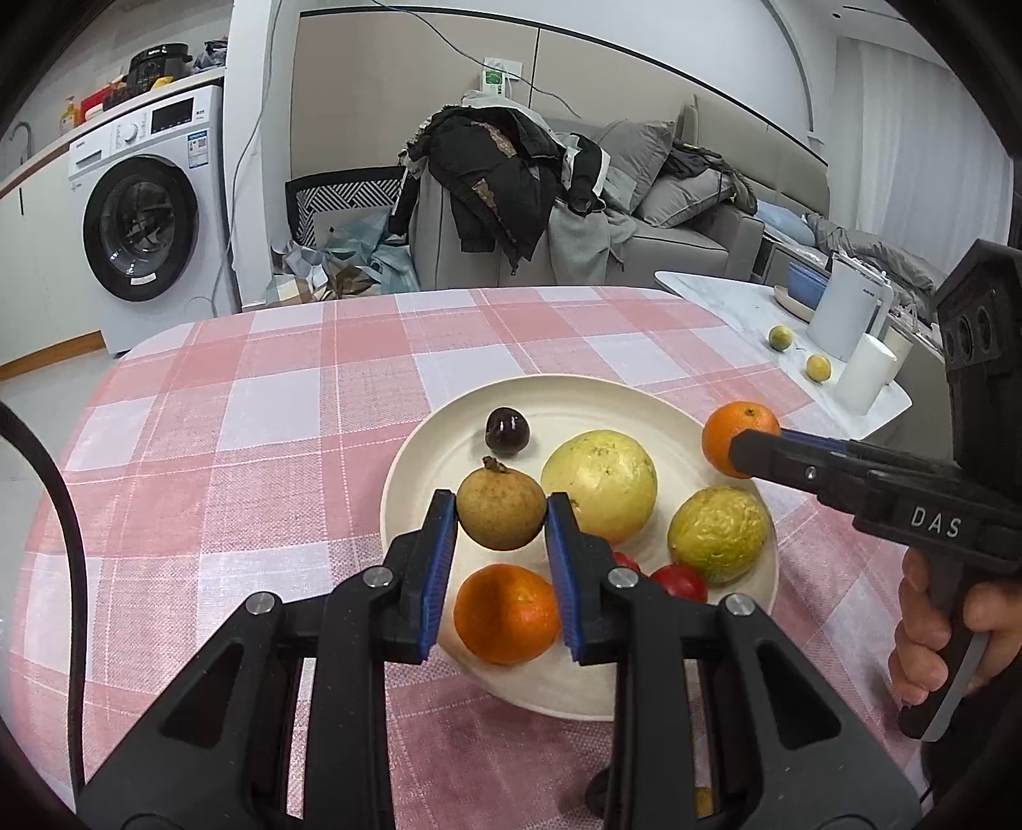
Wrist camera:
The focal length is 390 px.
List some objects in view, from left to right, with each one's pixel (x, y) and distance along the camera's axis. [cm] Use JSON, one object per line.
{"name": "beige round plate", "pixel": [449, 444], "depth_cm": 21.0}
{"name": "black jacket", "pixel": [500, 170], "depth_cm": 83.6}
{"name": "dark cherry", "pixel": [507, 431], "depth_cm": 20.9}
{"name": "yellow-green round fruit", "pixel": [609, 480], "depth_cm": 14.7}
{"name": "red cherry tomato", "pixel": [679, 581], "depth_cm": 13.6}
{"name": "yellow-green round fruit", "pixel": [720, 532], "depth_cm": 14.1}
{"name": "gray sofa", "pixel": [724, 241], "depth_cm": 132.3}
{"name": "yellow-green round fruit", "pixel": [780, 337], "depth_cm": 58.1}
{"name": "beige round plate", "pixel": [800, 311], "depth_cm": 78.8}
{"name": "yellow-green round fruit", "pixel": [817, 366], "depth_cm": 51.8}

